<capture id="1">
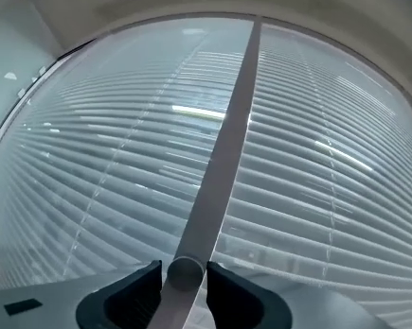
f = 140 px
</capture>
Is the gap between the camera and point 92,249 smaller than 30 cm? yes
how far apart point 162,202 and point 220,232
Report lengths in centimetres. 7.4 cm
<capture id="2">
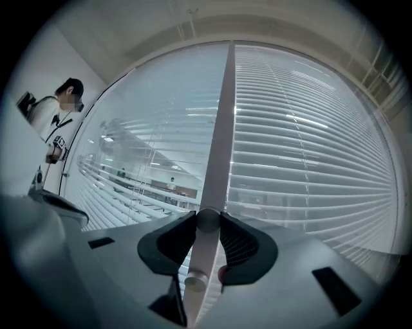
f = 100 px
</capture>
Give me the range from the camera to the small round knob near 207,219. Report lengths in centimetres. 10.9 cm
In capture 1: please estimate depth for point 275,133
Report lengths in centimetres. 19.0 cm
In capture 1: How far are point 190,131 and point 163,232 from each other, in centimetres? 13.9 cm
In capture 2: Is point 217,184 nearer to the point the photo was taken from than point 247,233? no
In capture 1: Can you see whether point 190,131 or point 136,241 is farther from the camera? point 190,131
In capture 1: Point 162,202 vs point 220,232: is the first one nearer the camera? no
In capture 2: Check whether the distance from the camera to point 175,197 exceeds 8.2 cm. yes
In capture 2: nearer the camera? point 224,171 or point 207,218 point 207,218
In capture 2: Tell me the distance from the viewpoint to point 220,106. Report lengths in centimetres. 17.0 cm
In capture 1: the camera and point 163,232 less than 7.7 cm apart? no
